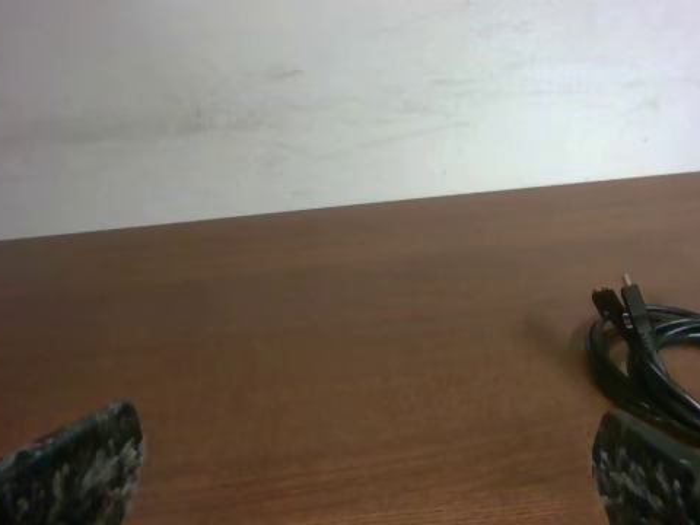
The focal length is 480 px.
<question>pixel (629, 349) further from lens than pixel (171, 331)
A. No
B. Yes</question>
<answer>A. No</answer>
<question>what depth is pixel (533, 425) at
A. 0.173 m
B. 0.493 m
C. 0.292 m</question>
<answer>C. 0.292 m</answer>
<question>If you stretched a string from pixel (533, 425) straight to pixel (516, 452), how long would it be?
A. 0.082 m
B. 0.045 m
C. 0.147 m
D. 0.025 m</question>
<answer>D. 0.025 m</answer>
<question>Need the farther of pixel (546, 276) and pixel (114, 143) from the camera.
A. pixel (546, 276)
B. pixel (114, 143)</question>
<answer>B. pixel (114, 143)</answer>
